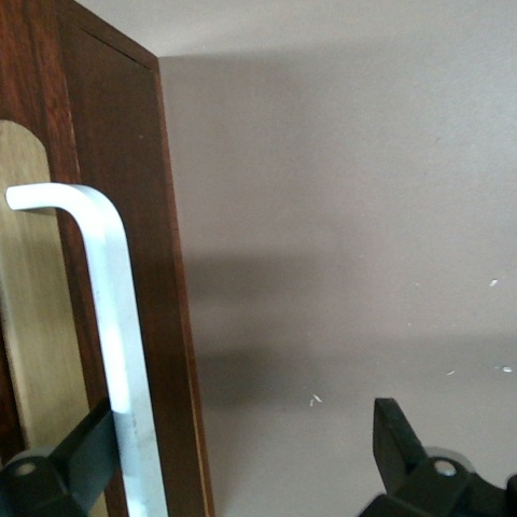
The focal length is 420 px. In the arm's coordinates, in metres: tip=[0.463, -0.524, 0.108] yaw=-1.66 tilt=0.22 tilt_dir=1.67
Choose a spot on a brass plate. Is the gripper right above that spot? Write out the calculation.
Brass plate: pixel (21, 302)
Spot straight below the gripper: (299, 333)
Error right in the image ≈ -0.066 m
Error up in the image ≈ 0.054 m
Image right, in the arm's axes = (cos(yaw), sin(yaw)) = (cos(-1.66), sin(-1.66)) = (-0.089, -0.996)
Image up, in the arm's axes = (-sin(yaw), cos(yaw)) = (0.996, -0.089)
Move = error right × image right + error up × image up = -0.066 × (-0.089, -0.996) + 0.054 × (0.996, -0.089) = (0.060, 0.061) m
Target = tip + move = (0.463, -0.524) + (0.060, 0.061) = (0.523, -0.463) m
Length of the move = √(0.060² + 0.061²) = 0.086 m
Lined up (within 0.02 m)? 0.086 ≥ 0.02, so no
